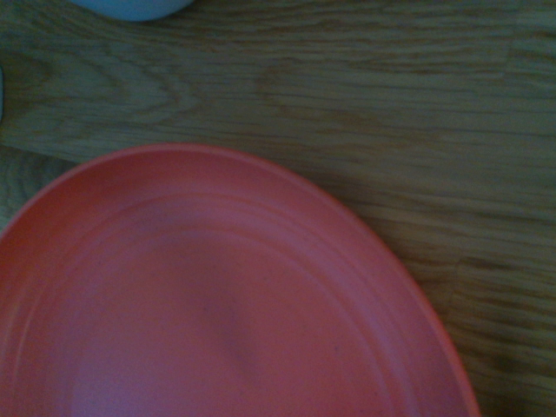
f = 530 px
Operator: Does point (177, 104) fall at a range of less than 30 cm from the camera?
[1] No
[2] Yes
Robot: [2] Yes
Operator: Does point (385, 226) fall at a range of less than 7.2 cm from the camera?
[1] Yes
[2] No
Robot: [2] No
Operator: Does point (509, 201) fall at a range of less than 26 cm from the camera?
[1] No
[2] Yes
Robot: [2] Yes
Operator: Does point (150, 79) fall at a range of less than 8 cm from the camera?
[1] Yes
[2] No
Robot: [2] No
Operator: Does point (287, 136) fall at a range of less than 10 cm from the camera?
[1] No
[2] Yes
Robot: [1] No
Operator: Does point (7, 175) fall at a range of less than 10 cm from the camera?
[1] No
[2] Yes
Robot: [1] No
